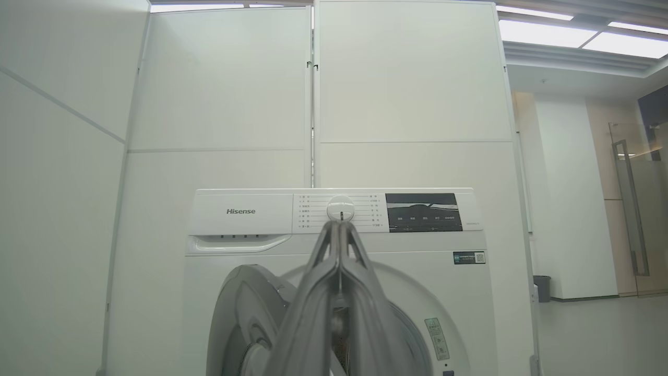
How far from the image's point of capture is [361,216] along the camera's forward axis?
1.426 ft

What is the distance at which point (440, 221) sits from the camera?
0.43 m

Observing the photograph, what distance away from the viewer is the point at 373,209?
43.6cm

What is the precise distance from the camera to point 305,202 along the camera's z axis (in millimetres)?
437

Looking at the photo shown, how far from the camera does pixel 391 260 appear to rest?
1.377ft

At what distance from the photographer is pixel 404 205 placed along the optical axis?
43.9 cm

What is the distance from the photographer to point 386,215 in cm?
43.5

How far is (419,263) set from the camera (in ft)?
1.39

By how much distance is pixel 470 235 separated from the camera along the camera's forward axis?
426mm
